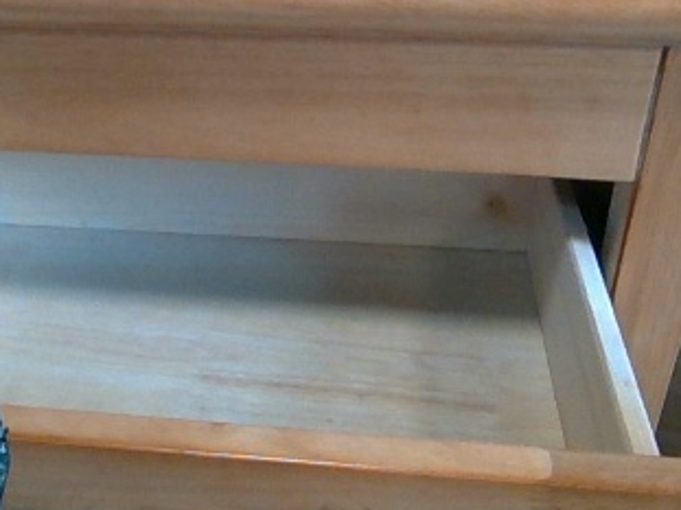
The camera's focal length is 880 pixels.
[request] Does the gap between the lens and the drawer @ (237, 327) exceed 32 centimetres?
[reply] Yes.
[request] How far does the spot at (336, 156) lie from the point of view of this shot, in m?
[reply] About 0.381 metres.
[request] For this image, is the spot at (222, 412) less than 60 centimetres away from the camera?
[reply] Yes.
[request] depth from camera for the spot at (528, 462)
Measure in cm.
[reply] About 24.6 centimetres.
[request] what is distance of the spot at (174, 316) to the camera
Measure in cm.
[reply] About 47.1 centimetres.
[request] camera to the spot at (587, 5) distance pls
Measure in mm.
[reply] About 327 millimetres.
